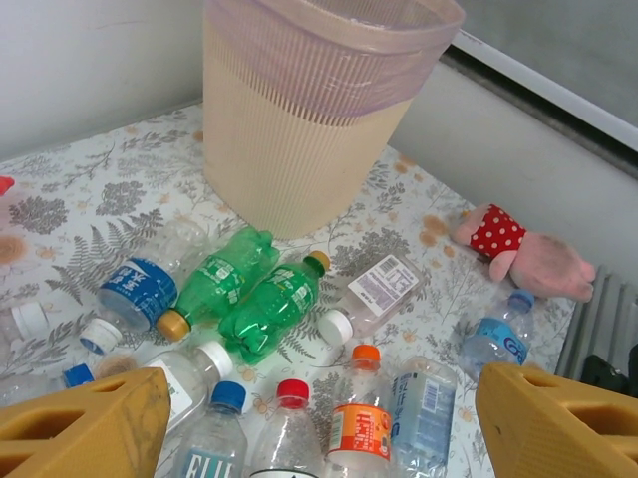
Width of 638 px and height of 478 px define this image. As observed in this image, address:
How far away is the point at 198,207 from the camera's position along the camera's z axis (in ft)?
1.772

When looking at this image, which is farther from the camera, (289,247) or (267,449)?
(289,247)

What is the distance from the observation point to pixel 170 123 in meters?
0.637

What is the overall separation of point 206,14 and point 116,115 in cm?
32.6

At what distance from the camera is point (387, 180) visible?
0.705 m

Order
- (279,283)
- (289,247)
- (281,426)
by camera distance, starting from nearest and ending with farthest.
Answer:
(281,426)
(279,283)
(289,247)

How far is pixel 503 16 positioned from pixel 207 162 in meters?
0.554

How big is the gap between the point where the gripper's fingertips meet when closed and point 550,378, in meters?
0.049

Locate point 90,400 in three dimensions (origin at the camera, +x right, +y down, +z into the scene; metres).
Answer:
(-0.043, 0.031, 0.074)

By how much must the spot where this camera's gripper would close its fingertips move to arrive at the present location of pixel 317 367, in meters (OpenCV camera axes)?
(0.001, 0.109, 0.345)

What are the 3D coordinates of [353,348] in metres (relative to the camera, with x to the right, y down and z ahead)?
(0.046, 0.130, 0.468)

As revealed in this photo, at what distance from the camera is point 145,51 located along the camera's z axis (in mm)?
611

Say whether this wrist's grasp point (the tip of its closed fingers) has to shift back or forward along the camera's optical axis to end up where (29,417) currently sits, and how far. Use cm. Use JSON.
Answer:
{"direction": "back", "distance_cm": 2.3}

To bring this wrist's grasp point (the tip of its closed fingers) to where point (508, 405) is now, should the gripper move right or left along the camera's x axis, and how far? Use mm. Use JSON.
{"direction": "right", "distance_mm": 37}

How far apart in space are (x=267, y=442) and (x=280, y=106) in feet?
1.024

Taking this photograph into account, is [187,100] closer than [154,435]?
No

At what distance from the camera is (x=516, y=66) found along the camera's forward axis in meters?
0.675

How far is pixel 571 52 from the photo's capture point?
62.6 centimetres

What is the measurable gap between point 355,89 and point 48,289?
374mm

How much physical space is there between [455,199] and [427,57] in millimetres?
391

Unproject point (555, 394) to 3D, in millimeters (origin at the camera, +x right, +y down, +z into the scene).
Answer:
(45, 29, 73)

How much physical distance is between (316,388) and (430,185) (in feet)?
1.501

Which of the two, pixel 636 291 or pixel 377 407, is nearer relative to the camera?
pixel 377 407

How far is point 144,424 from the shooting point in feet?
0.272

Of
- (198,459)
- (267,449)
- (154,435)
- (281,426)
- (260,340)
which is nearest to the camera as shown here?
(154,435)

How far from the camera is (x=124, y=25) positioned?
21.96 inches

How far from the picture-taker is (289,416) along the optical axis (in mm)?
362
